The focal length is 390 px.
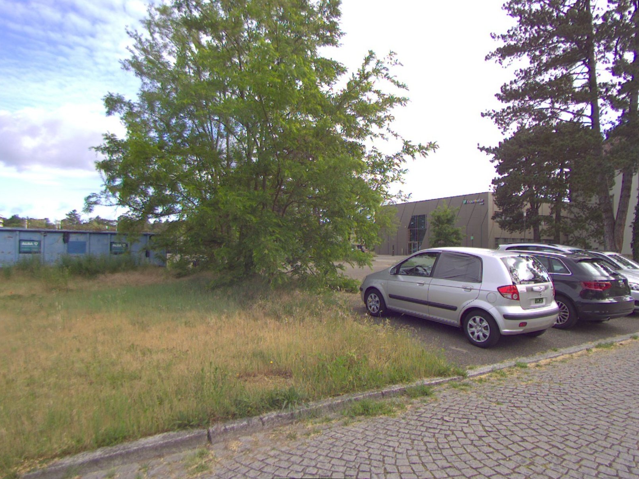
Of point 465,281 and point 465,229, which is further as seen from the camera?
point 465,229

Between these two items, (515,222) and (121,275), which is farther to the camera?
(515,222)

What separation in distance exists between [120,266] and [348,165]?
9725 mm

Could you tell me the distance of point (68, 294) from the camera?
8.86 metres

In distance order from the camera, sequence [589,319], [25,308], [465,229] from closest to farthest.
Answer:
[25,308] → [589,319] → [465,229]

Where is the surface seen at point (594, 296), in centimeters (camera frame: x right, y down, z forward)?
(504, 101, 725)

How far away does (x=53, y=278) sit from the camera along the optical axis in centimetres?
1034

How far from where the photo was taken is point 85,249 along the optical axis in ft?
51.2

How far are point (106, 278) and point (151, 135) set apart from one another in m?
4.88

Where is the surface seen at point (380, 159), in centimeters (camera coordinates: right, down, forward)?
(161, -202, 1040)

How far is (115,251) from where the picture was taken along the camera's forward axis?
14.1 meters

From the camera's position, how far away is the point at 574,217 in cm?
4437

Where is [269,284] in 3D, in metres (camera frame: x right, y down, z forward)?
(-1.17, 1.01, 9.15)

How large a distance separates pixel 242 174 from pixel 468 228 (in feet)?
200

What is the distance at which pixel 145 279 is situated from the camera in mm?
10604

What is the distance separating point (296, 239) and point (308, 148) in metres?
2.34

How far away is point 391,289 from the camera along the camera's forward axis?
307 inches

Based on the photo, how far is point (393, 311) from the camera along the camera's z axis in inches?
328

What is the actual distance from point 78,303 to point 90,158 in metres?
5.65

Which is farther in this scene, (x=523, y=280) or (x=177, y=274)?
(x=177, y=274)

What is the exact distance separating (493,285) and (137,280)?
8.30m

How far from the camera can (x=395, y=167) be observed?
41.4ft

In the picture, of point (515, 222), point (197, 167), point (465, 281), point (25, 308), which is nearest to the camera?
point (465, 281)
